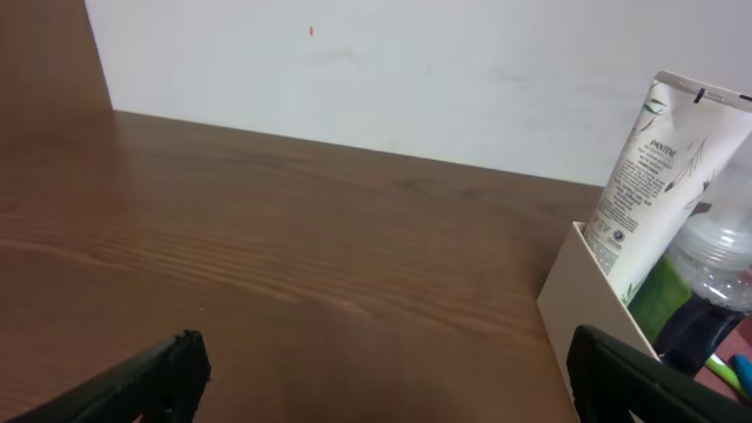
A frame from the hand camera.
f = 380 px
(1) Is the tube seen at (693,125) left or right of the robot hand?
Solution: right
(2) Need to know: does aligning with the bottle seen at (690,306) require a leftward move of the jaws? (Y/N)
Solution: N
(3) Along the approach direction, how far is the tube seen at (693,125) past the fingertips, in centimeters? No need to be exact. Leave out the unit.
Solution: 15
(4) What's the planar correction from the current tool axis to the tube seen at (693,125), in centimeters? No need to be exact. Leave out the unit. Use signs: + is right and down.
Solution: (19, -2)
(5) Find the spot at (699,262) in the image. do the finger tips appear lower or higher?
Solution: lower
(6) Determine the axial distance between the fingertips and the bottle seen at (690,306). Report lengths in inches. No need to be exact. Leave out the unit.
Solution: 5
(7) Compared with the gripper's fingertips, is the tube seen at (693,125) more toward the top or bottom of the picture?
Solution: top
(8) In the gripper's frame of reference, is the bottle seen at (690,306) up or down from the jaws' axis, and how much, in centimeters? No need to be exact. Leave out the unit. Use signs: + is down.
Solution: 9
